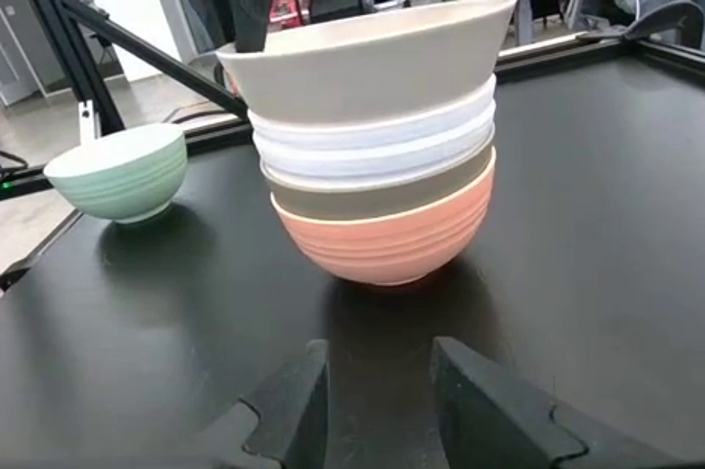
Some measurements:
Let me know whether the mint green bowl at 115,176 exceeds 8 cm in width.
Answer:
yes
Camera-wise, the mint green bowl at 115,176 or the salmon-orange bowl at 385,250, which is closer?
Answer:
salmon-orange bowl
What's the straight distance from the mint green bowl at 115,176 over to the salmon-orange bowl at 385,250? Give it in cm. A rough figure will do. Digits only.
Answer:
32
